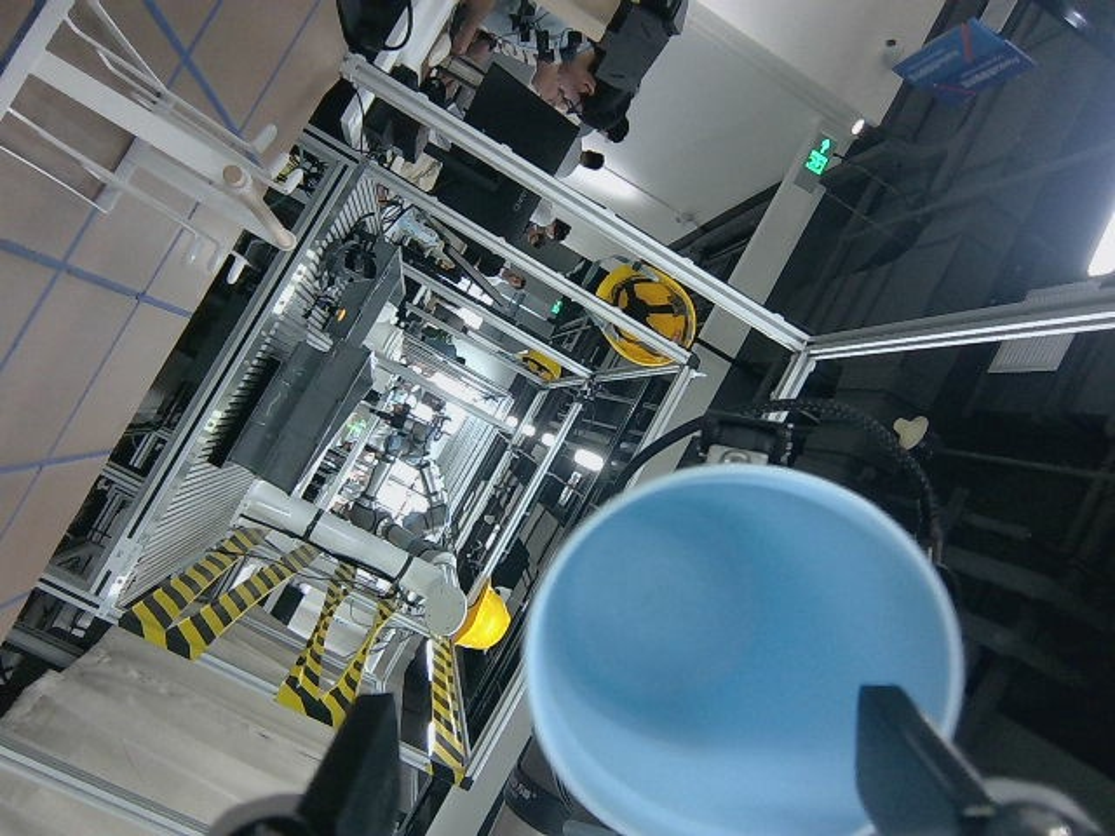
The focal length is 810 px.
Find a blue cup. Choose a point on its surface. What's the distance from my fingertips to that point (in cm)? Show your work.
Where the fingertips would meet: pixel (624, 710), depth: about 16.0 cm
Blue cup: pixel (715, 619), depth: about 26.1 cm
Ahead = object depth - fingertip depth = 26.1 - 16.0 = 10.1 cm
Right of the fingertips: about 3.7 cm
Down from the fingertips: about 0.7 cm
Distance = sqrt(ahead^2 + right^2 + down^2) = sqrt(10.1^2 + 3.7^2 + 0.7^2) = 10.8 cm
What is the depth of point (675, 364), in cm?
202.1
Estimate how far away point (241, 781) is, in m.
2.562
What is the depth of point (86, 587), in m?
1.711
